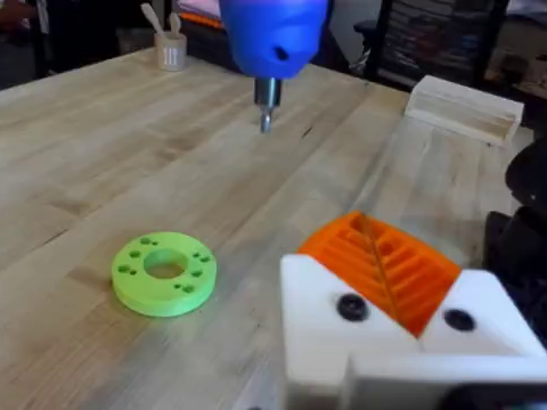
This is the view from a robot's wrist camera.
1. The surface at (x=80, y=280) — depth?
35.3 centimeters from the camera.
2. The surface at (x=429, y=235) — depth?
49.7 centimeters from the camera.
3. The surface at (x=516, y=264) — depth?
42.2 centimeters from the camera.
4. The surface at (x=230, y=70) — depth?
84.0 centimeters from the camera.
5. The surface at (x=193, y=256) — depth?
37.1 centimeters from the camera.
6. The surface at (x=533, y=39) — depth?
165.2 centimeters from the camera.
